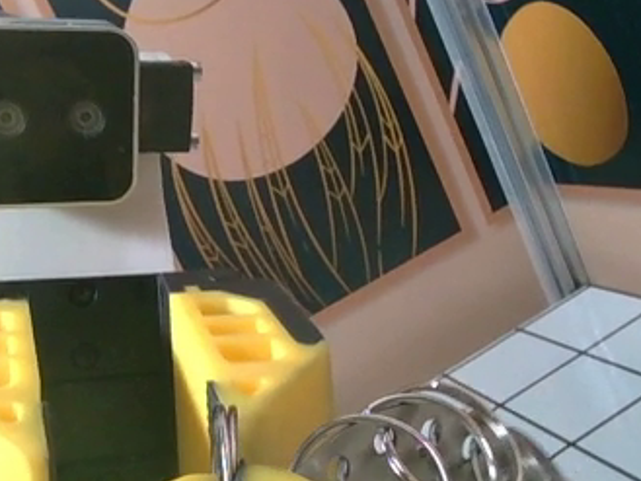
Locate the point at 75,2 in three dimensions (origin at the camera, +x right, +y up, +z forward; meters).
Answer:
(-0.240, 0.233, 0.726)

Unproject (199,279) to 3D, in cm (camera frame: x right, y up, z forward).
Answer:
(-2.8, -0.9, 17.7)

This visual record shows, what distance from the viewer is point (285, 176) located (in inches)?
32.68

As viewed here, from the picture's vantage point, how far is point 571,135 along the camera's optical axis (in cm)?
84.1

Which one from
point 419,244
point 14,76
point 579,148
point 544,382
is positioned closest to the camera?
point 14,76

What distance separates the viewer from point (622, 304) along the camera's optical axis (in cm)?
84.0

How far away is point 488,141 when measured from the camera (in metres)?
0.910

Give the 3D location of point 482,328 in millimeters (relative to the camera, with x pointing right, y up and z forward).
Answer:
(186, -102, 936)

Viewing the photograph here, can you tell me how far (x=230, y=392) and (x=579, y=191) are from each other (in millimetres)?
818

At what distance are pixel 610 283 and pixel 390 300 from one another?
0.247m

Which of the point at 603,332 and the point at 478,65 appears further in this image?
the point at 478,65

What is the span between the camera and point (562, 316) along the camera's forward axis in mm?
868

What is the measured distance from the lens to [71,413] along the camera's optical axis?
0.175 m

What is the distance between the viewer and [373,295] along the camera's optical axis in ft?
2.894

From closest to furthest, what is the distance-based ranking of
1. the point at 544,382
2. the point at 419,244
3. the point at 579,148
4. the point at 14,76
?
the point at 14,76, the point at 544,382, the point at 579,148, the point at 419,244

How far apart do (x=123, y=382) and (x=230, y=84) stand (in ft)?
2.128

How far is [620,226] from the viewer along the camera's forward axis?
0.848 m

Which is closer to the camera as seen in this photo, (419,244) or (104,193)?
(104,193)

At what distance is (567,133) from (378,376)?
0.333 m

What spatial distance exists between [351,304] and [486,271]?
0.559 feet

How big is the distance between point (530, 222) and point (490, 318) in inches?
4.74

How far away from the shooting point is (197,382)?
0.139 meters
